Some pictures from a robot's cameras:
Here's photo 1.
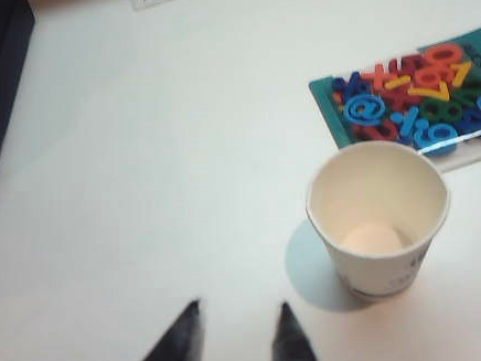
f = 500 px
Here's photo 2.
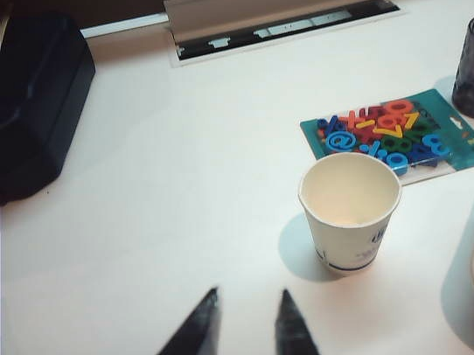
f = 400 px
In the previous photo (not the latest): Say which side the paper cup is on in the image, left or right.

right

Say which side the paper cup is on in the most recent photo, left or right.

right

